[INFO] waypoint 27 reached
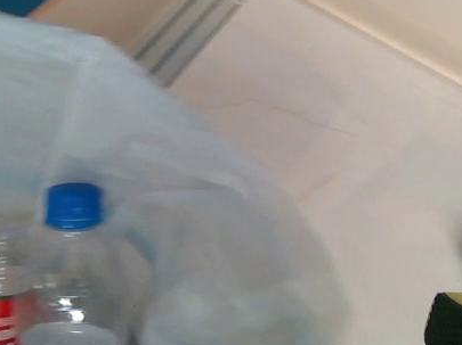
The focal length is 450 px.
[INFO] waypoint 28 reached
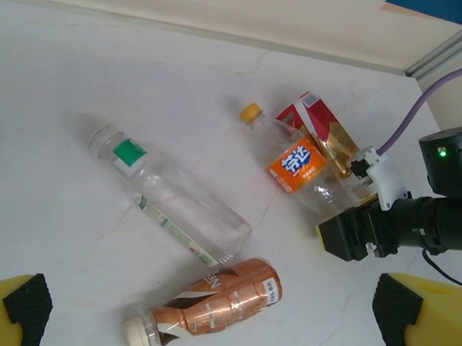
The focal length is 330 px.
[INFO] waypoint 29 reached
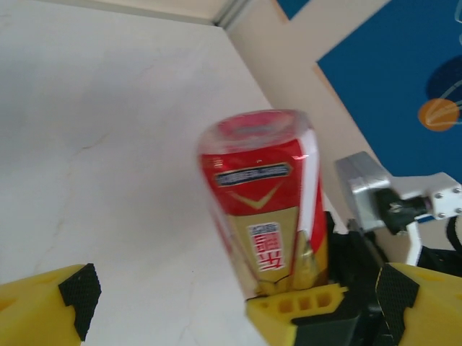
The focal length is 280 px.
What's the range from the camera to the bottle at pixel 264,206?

146 mm

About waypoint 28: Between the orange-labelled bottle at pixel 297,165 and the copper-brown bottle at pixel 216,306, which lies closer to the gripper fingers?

The copper-brown bottle

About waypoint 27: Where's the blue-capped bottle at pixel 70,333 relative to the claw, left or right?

Left

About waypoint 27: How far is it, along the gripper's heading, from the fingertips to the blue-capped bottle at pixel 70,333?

102 mm

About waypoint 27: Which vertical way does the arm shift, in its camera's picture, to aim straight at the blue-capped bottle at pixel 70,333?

Down

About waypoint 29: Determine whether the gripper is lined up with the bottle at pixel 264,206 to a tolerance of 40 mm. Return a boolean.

True

